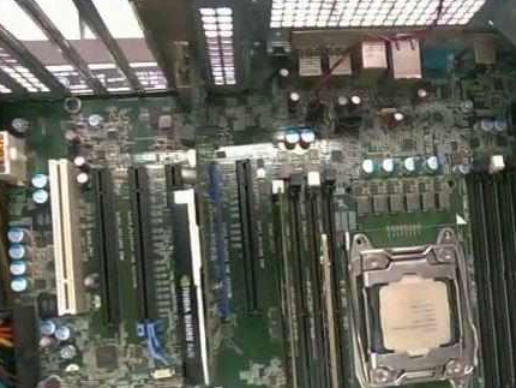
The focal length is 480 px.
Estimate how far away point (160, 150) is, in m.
0.28
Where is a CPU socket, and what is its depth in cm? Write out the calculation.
Location: (413, 332)
Opposite edges: (351, 319), (470, 306)
Span in pixels = √((470 − 351)² + (319 − 306)²) = 120 px
Actual span ≈ 7.6 cm
Depth = focal length × actual span ÷ span in pixels = 480 × 7.6 ÷ 120 = 30.4 cm
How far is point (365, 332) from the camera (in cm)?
28.6
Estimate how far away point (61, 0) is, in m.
0.18
